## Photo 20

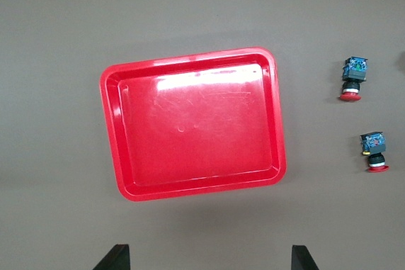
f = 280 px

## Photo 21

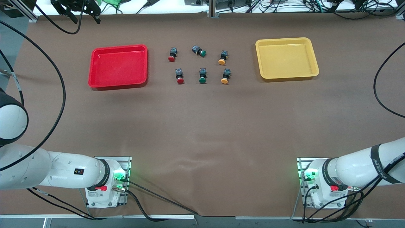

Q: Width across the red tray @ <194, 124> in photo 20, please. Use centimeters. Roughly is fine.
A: 33
